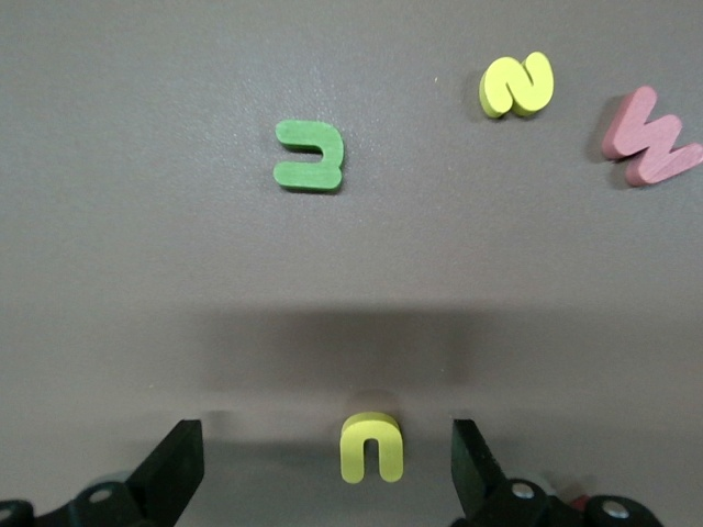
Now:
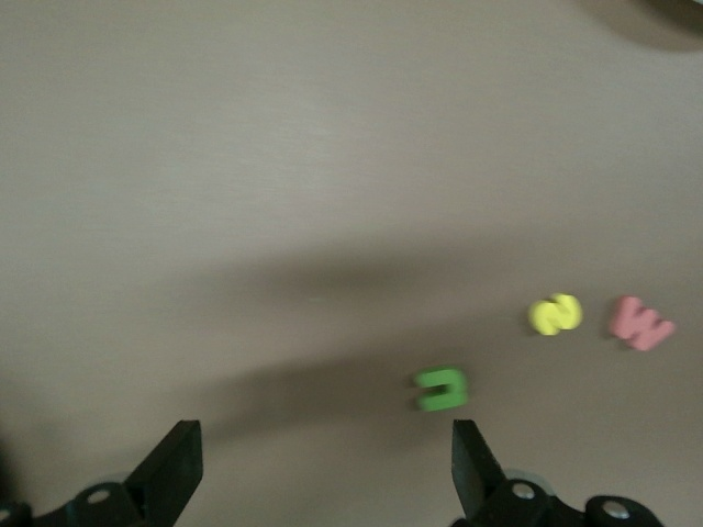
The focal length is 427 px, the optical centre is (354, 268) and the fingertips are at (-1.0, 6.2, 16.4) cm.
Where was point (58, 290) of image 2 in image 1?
out of view
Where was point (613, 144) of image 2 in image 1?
out of view
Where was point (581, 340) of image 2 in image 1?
[551, 149]
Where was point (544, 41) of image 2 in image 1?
out of view
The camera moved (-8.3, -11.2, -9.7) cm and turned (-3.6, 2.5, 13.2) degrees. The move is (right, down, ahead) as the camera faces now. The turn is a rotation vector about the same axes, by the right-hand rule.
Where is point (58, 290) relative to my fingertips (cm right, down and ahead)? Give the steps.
Match in image 1: out of view, so can't triangulate
Estimated depth: about 21.9 cm
Right of the camera: about -15.4 cm
Down from the camera: about 1.1 cm
Offset = (right, down, depth) - fingertips = (-15.4, 1.1, 21.9) - (-1.0, 6.2, 16.4) = (-14.4, -5.1, 5.5) cm
Between the fingers? no
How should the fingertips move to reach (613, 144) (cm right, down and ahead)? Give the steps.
Match in image 1: out of view, so can't triangulate
Estimated depth: about 23.9 cm
Right of the camera = (x - centre x) * depth / focal length = (613 - 354) * 23.9 / 427 = 14.5 cm
Down from the camera = (y - centre y) * depth / focal length = (144 - 268) * 23.9 / 427 = -6.9 cm
Offset = (right, down, depth) - fingertips = (14.5, -6.9, 23.9) - (-1.0, 6.2, 16.4) = (15.5, -13.1, 7.5) cm
Between the fingers? no
